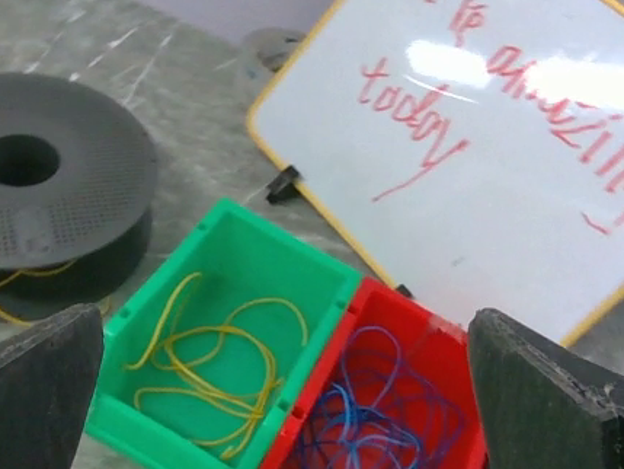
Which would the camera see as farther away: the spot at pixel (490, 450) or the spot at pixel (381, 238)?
Given the spot at pixel (490, 450) and the spot at pixel (381, 238), the farther one from the lens is the spot at pixel (381, 238).

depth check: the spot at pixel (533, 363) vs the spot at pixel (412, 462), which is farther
Of the spot at pixel (533, 363) and the spot at pixel (412, 462), the more distant from the viewpoint is the spot at pixel (412, 462).

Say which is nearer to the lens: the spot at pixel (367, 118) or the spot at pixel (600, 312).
Looking at the spot at pixel (367, 118) and the spot at pixel (600, 312), what sits nearer the lens is the spot at pixel (600, 312).

